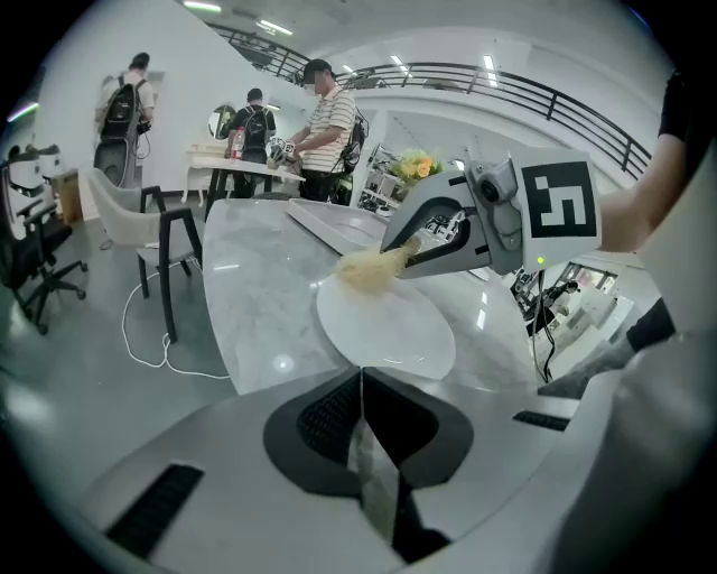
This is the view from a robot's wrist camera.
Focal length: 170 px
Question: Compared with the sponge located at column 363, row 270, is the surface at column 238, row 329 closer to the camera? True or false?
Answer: True

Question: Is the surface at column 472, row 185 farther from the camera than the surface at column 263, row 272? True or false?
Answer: False

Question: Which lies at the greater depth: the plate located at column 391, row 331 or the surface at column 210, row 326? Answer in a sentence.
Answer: Between the plate located at column 391, row 331 and the surface at column 210, row 326, the more distant from the lens is the plate located at column 391, row 331.

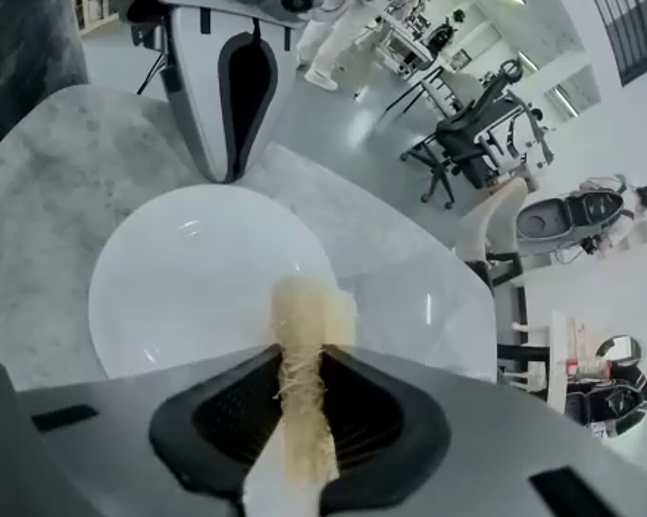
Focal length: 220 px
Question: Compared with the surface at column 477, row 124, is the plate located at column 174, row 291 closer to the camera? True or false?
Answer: True

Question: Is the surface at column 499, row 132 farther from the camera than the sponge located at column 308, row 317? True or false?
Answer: True

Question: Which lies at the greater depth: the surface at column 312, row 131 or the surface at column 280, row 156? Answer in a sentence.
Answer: Between the surface at column 312, row 131 and the surface at column 280, row 156, the more distant from the lens is the surface at column 312, row 131.

